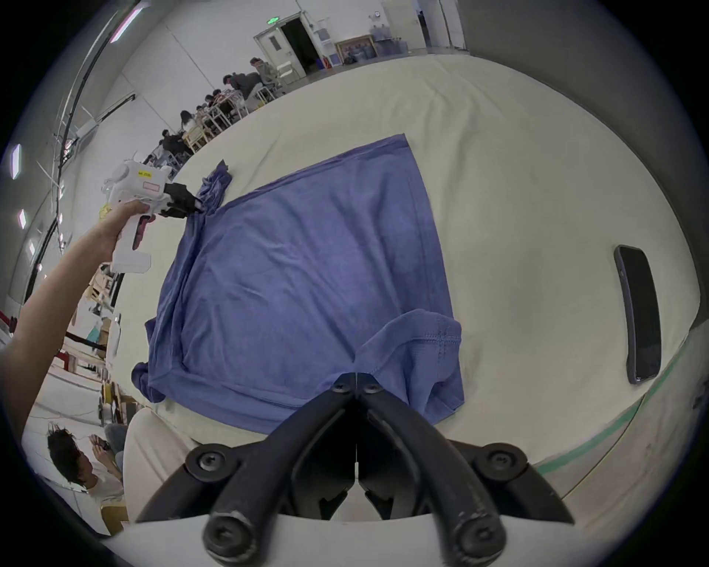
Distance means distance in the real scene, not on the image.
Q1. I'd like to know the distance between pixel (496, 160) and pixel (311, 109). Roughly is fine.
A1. roughly 538 mm

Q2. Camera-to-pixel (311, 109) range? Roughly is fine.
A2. roughly 467 mm

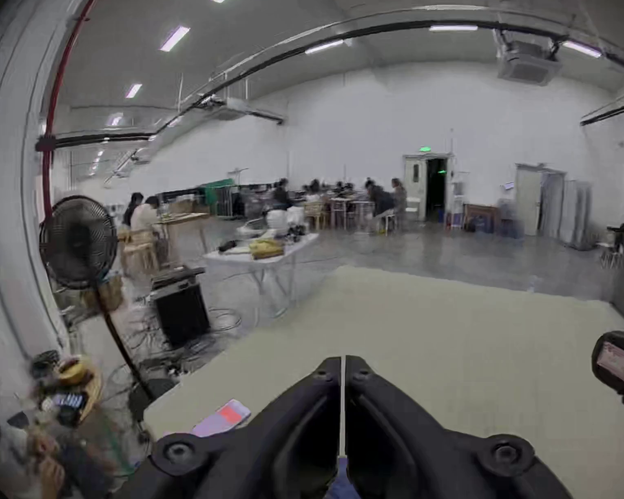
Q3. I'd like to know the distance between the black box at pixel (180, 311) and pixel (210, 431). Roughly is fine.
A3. roughly 1201 mm

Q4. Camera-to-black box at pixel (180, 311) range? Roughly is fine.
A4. roughly 1444 mm

